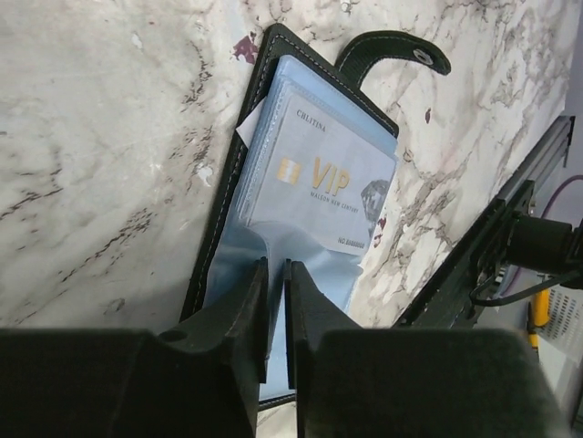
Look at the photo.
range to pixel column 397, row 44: 15.4 centimeters
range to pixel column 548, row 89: 45.7 centimeters
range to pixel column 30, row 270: 9.4 centimeters
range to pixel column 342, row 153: 15.8 centimeters
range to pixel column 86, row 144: 9.7 centimeters
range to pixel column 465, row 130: 28.9 centimeters
